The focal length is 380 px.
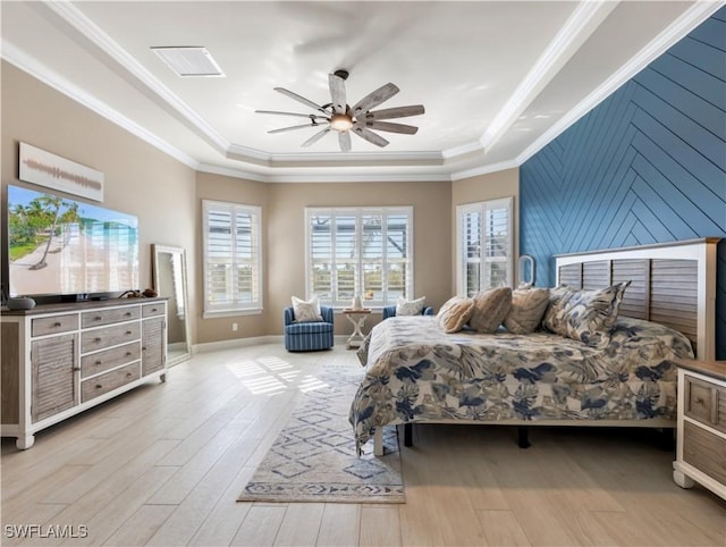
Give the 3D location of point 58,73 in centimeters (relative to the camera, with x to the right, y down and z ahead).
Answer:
(-258, -170, 326)

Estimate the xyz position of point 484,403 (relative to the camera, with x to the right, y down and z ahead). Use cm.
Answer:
(79, 85, 250)

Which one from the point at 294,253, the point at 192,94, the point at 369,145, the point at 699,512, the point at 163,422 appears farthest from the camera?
the point at 294,253

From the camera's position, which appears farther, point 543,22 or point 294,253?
point 294,253

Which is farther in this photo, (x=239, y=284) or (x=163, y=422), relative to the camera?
(x=239, y=284)

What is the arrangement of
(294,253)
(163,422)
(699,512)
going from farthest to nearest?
(294,253), (163,422), (699,512)

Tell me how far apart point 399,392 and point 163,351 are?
122 inches

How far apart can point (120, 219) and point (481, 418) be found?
13.1ft

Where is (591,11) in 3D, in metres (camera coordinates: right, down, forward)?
(1.54, -1.76, 2.59)

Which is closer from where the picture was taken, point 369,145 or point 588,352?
point 588,352

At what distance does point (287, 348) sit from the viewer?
19.2ft

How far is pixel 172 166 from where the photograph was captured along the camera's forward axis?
17.5 feet

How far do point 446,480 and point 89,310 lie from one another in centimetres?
304

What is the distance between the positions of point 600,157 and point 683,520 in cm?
293

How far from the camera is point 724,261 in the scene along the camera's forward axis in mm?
2328

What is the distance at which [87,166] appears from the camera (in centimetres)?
379

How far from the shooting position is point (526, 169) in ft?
17.7

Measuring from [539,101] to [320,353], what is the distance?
4245mm

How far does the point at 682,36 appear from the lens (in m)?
2.60

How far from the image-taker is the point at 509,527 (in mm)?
1819

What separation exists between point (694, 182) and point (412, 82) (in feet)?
8.14

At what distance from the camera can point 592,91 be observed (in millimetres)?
3549

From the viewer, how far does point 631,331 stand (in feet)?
8.42
